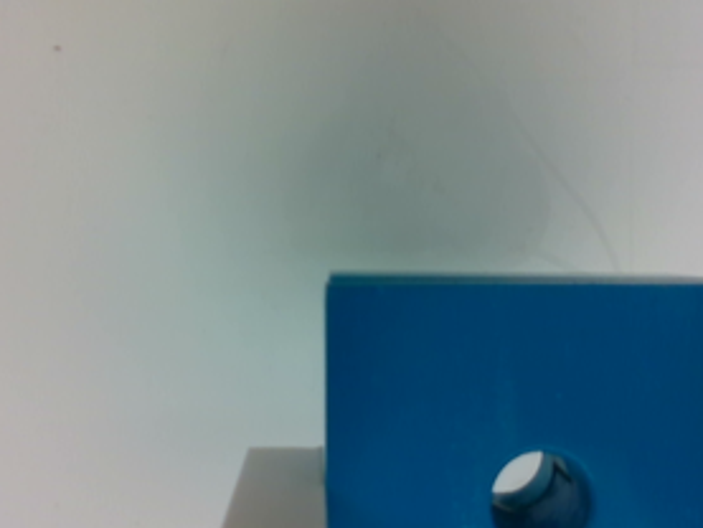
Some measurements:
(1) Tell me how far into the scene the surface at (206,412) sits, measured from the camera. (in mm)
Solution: Roughly 220 millimetres.
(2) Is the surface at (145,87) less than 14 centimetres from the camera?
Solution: no
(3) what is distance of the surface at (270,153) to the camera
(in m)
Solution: Roughly 0.216 metres.
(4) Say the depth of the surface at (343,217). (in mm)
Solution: It's about 218 millimetres away.
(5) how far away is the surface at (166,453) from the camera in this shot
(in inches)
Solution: Roughly 8.7 inches from the viewpoint.
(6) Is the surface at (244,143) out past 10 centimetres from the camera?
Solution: yes
